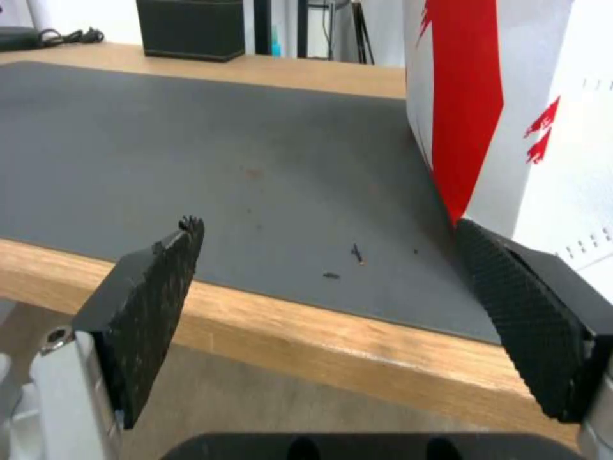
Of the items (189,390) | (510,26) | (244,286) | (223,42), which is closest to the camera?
(510,26)

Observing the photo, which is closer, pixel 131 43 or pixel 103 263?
pixel 103 263

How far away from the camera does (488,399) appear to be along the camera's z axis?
160 millimetres

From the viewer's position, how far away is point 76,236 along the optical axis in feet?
0.769

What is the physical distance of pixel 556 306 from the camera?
79 millimetres

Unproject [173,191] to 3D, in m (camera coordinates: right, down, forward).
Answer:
(-0.121, -0.026, 0.280)

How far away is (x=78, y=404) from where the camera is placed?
0.208 feet

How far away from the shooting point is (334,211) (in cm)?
26.1

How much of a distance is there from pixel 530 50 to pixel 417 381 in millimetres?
134

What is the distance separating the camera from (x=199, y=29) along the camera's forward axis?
67.3 cm

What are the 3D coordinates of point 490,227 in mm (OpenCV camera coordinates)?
(106, -1, 181)

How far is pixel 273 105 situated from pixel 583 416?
443 millimetres

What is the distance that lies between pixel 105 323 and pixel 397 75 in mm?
669

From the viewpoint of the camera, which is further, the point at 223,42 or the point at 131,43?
the point at 131,43

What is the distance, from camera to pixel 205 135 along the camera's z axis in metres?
0.376

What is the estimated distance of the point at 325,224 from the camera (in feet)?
0.811

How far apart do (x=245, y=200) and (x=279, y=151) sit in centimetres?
8.8

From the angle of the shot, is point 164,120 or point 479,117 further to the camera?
point 164,120

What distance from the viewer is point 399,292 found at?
195 millimetres

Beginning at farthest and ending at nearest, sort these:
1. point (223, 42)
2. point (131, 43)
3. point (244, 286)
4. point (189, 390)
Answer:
point (189, 390)
point (131, 43)
point (223, 42)
point (244, 286)

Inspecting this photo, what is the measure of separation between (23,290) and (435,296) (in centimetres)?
27.5

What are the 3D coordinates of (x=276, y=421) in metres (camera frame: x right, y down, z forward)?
(-0.098, 0.443, 0.961)

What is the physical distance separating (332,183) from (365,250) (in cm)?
8.6
